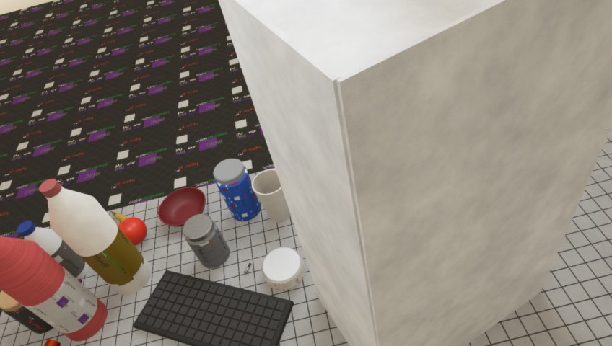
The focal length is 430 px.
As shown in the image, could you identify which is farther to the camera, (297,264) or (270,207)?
(270,207)

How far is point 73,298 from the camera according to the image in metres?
0.81

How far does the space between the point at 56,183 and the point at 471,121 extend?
0.69 meters

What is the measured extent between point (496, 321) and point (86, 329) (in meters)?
0.77

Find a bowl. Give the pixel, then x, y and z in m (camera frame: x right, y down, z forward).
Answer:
(181, 206), at (-0.310, 0.083, 1.077)

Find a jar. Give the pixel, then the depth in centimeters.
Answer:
(206,241), 86.8 centimeters

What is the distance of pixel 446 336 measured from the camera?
2.139ft

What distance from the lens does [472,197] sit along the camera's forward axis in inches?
16.78

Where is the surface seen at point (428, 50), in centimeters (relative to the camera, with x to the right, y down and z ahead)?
(7.8, -7.8, 27.6)

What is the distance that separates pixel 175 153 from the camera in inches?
99.73

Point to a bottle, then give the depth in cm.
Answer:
(96, 238), 80.1 cm

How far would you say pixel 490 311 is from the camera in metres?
0.69

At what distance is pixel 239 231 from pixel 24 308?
0.44 m

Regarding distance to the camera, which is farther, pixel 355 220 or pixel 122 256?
pixel 122 256

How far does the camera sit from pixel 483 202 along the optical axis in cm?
44.6

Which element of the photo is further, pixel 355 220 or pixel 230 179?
pixel 230 179

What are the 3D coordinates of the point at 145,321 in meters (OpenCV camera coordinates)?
(-0.319, 0.295, 0.861)

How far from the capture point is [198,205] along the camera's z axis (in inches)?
41.96

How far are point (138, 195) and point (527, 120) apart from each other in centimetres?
225.4

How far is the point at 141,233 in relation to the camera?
99.6 cm
